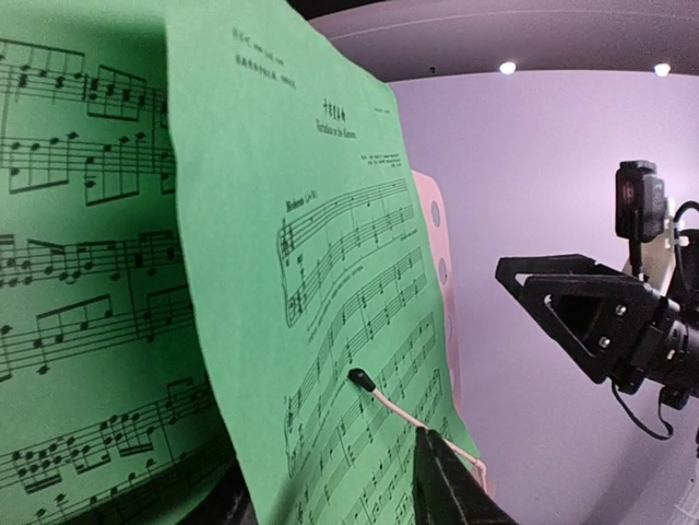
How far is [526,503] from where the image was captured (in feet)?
1.91

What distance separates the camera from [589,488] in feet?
1.74

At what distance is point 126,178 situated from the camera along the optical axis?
3.15 inches

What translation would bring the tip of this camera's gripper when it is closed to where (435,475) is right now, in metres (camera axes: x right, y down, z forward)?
(0.020, -0.003, -0.021)

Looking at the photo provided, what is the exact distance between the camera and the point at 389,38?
236.9 cm

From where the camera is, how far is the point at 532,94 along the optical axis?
55.0 centimetres

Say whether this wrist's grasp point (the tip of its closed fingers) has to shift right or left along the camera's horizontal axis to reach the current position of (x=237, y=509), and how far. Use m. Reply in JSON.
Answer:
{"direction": "left", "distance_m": 0.021}

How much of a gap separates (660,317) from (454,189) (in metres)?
0.48

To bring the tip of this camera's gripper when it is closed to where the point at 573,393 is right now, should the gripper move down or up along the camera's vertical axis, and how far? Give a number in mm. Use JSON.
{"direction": "down", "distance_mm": 189}

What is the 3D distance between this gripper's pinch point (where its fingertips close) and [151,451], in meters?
0.05

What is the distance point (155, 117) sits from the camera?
87 mm

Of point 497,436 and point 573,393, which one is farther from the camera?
point 497,436

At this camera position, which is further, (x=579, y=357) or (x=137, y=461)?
(x=579, y=357)

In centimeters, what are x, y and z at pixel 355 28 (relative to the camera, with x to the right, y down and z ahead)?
(6.4, -159.1, 226.9)

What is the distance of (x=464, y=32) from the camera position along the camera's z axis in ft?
7.12

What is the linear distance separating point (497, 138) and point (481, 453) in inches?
22.97

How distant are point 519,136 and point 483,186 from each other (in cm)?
11.1

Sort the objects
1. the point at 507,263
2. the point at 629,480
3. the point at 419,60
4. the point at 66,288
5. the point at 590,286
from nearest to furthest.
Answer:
the point at 66,288 < the point at 590,286 < the point at 507,263 < the point at 629,480 < the point at 419,60

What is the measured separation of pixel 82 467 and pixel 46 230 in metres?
0.05

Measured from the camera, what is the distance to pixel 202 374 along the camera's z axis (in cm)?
9.7

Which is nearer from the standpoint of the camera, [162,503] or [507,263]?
[162,503]

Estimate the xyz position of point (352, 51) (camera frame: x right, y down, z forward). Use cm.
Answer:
(4.6, -157.3, 256.5)

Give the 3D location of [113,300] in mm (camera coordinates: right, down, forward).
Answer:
(-55, 10, 76)

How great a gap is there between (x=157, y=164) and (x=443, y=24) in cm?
265.1

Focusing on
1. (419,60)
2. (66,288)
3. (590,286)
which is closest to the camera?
(66,288)

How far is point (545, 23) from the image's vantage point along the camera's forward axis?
186.7 centimetres

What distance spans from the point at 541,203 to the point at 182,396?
61.3 cm
